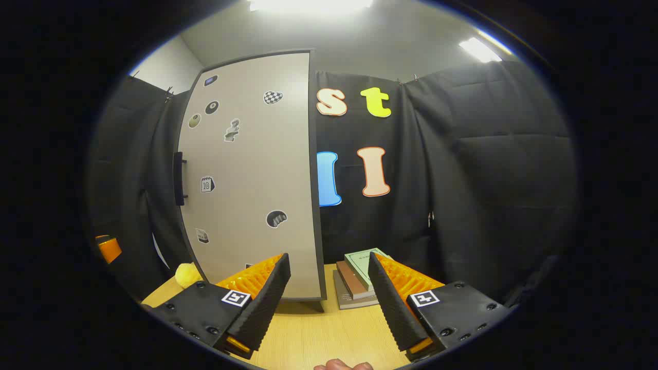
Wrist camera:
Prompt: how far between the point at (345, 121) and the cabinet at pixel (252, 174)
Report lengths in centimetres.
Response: About 100.3 cm.

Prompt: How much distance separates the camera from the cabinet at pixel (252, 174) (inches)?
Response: About 13.0 in.

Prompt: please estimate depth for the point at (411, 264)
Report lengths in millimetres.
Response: About 740 mm.

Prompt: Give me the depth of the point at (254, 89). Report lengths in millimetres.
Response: About 308 mm.

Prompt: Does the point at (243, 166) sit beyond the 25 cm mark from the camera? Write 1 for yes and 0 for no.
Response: 1

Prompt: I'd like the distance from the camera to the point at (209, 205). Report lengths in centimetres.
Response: About 32.2 cm.

